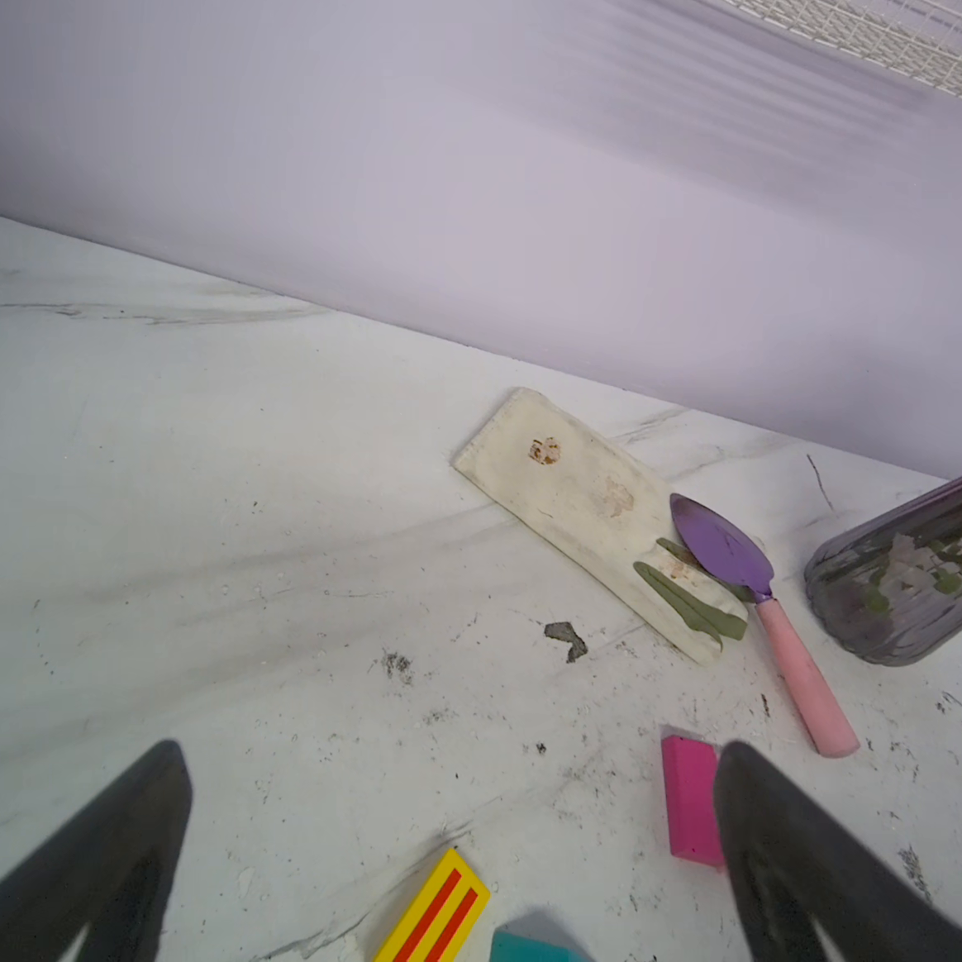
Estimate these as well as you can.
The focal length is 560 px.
Query: Determine if the end effector, advanced 1.5 in along its pointing direction, would still be short of the striped block at <430, 932>. Write 1 for yes and 0 for no.
Result: 1
Query: From the gripper's perspective, how far above or below its aim is the striped block at <430, 932> (inches)?
Result: down 8.4
Query: Say how far the tool tip is from the thick pink handle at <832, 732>. Measure in inches.
Result: 15.8
Query: If you want to line up with the pink block at <689, 757>, is it a left or a right move?
Result: right
Query: Which way is the striped block at <430, 932> from the gripper, left or right?
Result: left
